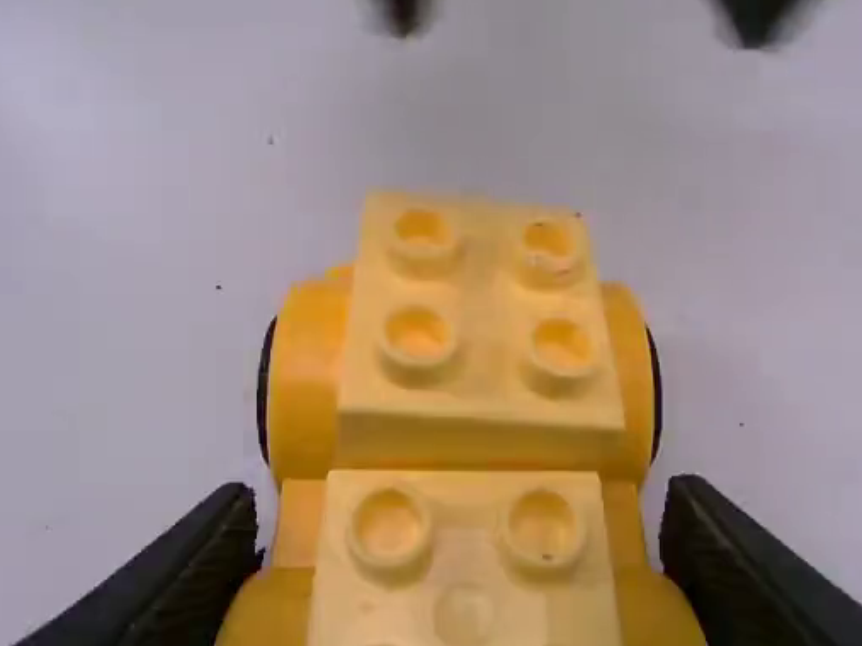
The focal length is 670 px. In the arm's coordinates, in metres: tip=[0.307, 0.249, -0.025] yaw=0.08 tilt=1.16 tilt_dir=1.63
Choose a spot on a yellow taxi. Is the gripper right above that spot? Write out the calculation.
Yellow taxi: pixel (478, 327)
Spot straight below the gripper: (467, 519)
Error right in the image: about 0.000 m
Error up in the image: about 0.014 m
Image right, in the arm's axes = (cos(yaw), sin(yaw)) = (cos(0.08), sin(0.08)) = (0.997, 0.080)
Image up, in the arm's axes = (-sin(yaw), cos(yaw)) = (-0.080, 0.997)
Move = error right * image right + error up * image up = 0.000 * (0.997, 0.080) + 0.014 * (-0.080, 0.997) = (-0.001, 0.014) m
Goal = tip + move = (0.307, 0.249) + (-0.001, 0.014) = (0.306, 0.263) m
Length of the move = sqrt((-0.001)^2 + 0.014^2) = 0.014 m
Lined up (within 0.02 m)? 0.014 < 0.02, so yes
